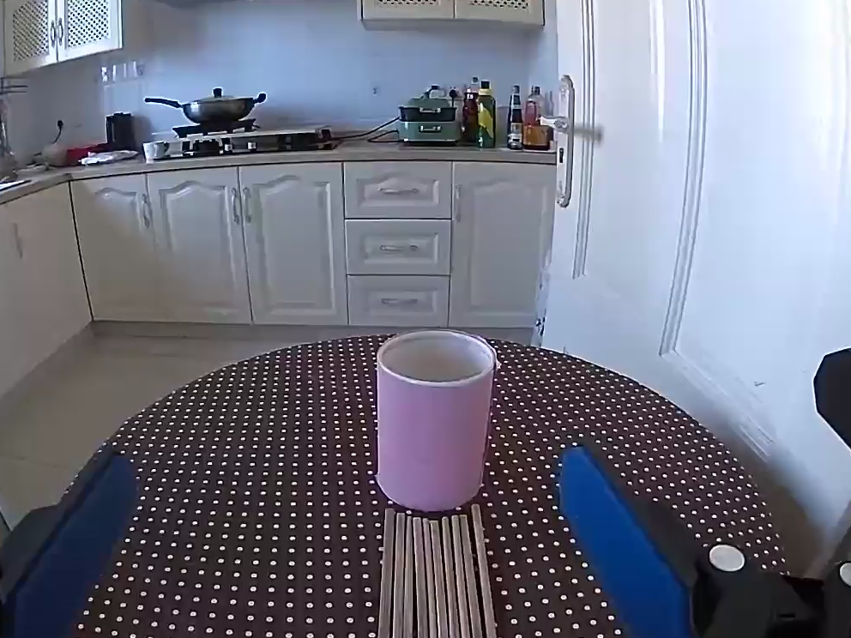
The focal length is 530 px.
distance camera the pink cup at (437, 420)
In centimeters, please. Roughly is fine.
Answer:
About 28 cm
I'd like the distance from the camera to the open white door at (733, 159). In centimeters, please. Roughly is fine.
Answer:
About 45 cm
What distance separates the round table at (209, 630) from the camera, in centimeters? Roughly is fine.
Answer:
About 24 cm
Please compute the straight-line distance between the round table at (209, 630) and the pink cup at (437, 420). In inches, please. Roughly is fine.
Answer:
About 7 in
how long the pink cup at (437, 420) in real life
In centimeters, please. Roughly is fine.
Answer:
About 11 cm
